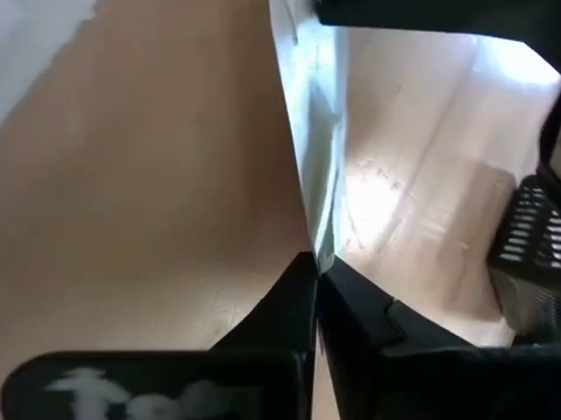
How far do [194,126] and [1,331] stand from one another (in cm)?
5.6

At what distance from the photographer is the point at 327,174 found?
121 mm

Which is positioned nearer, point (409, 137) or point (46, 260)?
point (46, 260)

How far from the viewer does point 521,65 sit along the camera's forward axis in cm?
25.6

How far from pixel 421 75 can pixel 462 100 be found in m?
0.049

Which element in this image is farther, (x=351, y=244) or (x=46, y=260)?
(x=351, y=244)

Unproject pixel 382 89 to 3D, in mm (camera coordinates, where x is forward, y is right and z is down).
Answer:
(141, 38, -45)

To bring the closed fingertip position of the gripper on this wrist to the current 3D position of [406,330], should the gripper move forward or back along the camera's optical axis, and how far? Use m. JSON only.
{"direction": "back", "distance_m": 0.046}

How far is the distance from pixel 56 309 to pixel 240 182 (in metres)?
0.051

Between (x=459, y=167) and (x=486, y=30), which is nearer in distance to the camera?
(x=486, y=30)

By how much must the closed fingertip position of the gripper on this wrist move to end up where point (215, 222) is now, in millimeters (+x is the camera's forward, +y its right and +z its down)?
(-10, -30, -15)

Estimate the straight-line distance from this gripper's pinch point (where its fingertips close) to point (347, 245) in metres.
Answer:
0.038

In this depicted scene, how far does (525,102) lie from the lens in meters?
0.278

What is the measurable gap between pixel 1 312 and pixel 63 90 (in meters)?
0.042

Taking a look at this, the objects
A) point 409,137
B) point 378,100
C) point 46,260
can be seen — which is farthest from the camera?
point 409,137

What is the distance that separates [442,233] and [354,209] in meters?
0.091

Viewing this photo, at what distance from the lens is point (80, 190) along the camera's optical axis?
75 millimetres

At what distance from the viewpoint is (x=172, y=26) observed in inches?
3.19

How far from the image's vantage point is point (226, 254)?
0.341ft

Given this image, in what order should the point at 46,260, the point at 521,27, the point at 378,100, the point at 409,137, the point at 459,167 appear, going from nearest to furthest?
the point at 46,260 → the point at 521,27 → the point at 378,100 → the point at 409,137 → the point at 459,167

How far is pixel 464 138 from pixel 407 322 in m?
0.173

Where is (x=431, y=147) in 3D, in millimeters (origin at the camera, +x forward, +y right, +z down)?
(181, 73, -30)

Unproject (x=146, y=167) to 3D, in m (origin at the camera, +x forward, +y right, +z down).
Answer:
(0.083, -0.029, -0.009)

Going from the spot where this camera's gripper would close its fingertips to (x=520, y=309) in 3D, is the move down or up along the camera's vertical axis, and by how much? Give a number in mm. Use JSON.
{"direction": "down", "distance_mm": 64}

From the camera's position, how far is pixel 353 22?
3.93 inches

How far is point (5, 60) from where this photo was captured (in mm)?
63

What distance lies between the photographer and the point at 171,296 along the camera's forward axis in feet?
0.309
